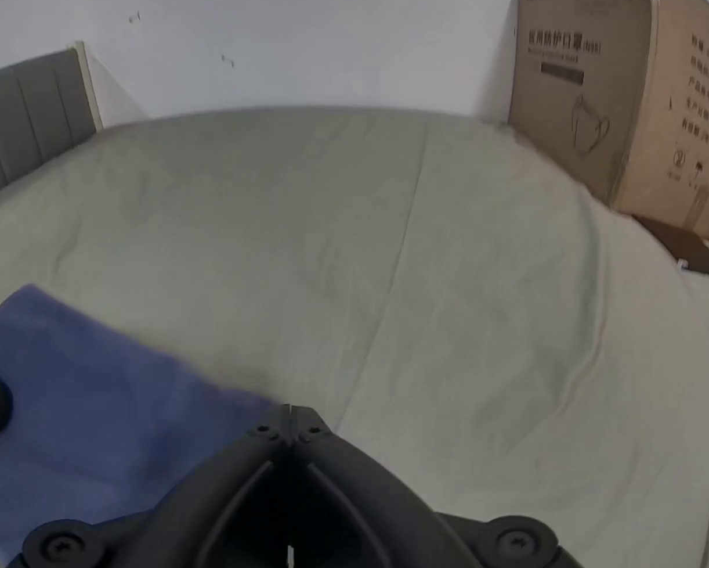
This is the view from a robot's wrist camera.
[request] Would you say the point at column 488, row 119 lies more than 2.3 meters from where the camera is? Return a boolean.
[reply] False
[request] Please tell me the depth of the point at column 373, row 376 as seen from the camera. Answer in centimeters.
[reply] Around 22.8 centimeters
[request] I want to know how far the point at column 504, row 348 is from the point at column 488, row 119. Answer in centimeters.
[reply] Around 99.5 centimeters
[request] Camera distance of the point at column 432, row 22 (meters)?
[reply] Around 0.785 meters
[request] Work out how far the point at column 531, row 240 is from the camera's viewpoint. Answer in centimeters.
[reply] Around 38.0 centimeters
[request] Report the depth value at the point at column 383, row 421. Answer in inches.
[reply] Around 8.0 inches
